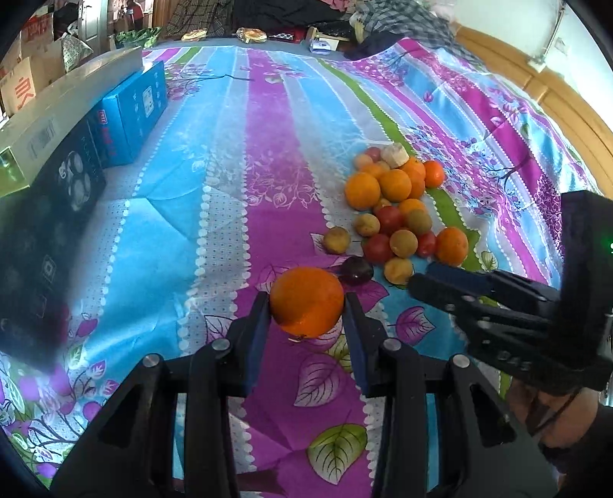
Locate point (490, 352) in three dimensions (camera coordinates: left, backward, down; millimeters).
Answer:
(-91, -81, 51)

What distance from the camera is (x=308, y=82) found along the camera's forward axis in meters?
0.45

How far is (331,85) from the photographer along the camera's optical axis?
0.47 meters

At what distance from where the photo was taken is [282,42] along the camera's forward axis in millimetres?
782

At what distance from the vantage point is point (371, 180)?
22.4 centimetres

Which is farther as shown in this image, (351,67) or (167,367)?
(351,67)

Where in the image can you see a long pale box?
[49, 126]

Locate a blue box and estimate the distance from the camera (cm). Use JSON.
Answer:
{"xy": [129, 114], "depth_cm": 16.1}

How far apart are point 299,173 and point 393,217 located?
0.11 meters

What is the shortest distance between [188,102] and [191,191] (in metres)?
0.22

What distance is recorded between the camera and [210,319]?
5.58 inches

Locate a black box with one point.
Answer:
(45, 229)

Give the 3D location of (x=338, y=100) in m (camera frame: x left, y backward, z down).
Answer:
(-0.066, -0.416, -0.304)

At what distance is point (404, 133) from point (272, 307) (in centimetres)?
44.4

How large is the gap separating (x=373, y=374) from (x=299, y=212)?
0.17 meters

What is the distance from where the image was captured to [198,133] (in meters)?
0.25

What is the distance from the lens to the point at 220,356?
70 millimetres

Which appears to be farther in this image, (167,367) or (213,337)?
(213,337)

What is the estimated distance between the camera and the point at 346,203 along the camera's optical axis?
243mm
